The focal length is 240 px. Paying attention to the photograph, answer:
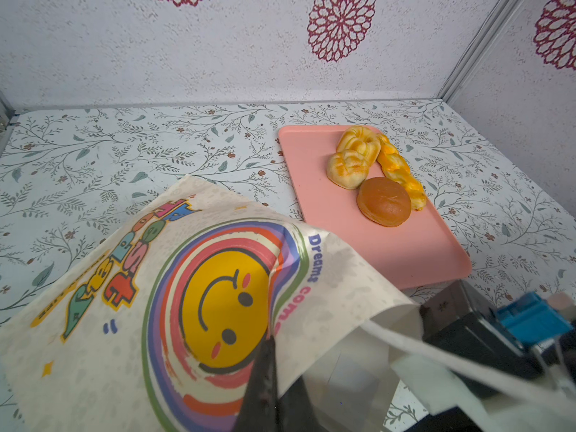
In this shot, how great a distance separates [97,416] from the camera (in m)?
0.112

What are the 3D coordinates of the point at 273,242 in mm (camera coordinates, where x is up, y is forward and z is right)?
(-13, 124, -8)

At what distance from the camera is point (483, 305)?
12.0 cm

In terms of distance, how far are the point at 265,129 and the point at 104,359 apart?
506 mm

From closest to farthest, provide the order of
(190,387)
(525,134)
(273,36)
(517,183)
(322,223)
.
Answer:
(190,387) → (322,223) → (273,36) → (517,183) → (525,134)

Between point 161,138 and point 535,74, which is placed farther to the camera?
point 535,74

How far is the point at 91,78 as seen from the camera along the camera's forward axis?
19.21 inches

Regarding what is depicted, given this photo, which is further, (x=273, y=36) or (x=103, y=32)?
(x=273, y=36)

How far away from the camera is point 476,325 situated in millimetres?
110

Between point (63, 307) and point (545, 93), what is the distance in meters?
0.994

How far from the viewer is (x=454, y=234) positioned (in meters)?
0.482

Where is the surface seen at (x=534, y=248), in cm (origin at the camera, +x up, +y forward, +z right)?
(-5.9, 49.8, 47.5)

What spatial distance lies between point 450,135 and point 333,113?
1.084ft

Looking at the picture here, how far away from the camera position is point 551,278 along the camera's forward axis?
463 mm

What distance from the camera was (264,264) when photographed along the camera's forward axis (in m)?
0.119

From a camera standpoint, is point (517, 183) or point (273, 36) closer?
point (273, 36)

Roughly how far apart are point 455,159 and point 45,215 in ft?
2.758

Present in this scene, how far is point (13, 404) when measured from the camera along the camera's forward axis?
0.754ft

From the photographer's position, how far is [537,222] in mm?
545

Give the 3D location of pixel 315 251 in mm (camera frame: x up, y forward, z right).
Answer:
(-16, 115, 12)

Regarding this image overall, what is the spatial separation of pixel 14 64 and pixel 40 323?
1.830ft

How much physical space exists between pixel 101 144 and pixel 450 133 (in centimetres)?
84.7

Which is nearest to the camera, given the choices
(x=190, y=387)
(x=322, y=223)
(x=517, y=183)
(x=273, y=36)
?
(x=190, y=387)
